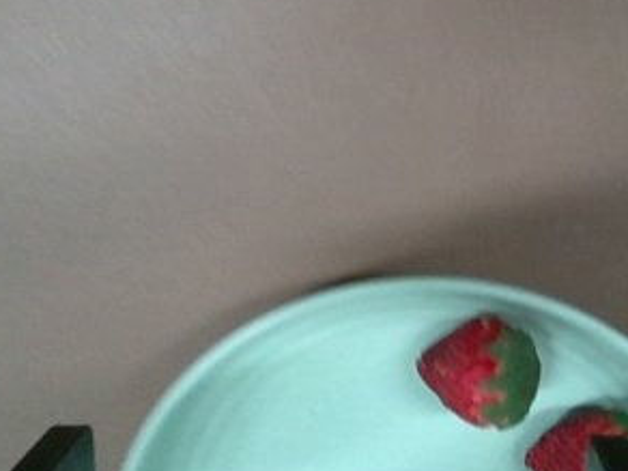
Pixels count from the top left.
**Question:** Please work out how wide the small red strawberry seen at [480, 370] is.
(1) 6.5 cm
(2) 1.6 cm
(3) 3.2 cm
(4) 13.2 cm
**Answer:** 3

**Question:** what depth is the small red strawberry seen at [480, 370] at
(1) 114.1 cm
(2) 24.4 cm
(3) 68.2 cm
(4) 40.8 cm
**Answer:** 2

